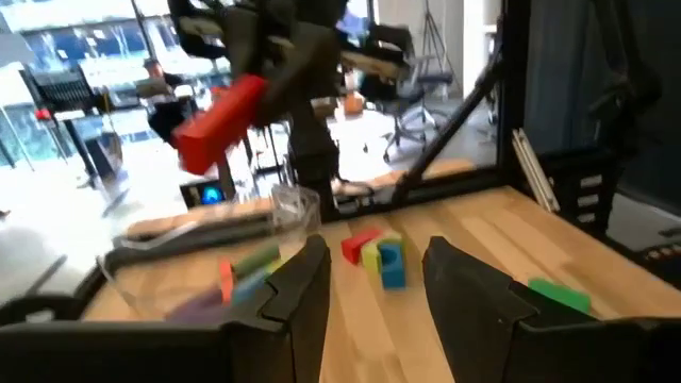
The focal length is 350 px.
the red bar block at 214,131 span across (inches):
0.8
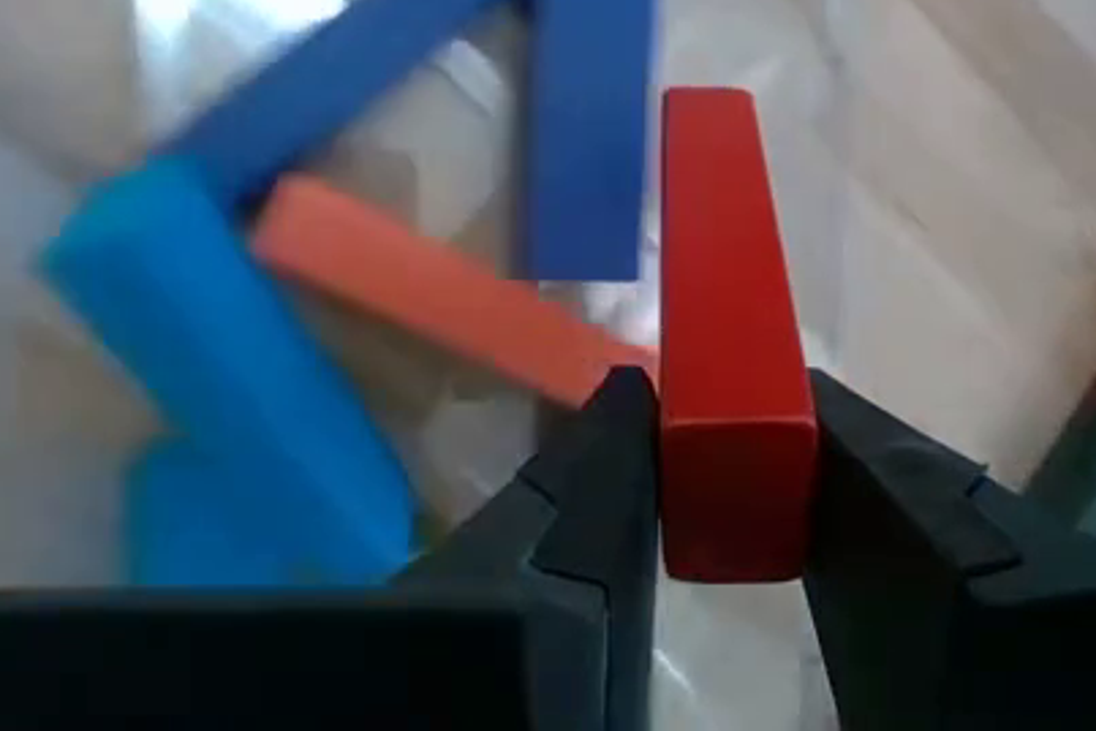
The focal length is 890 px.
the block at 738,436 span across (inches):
0.6
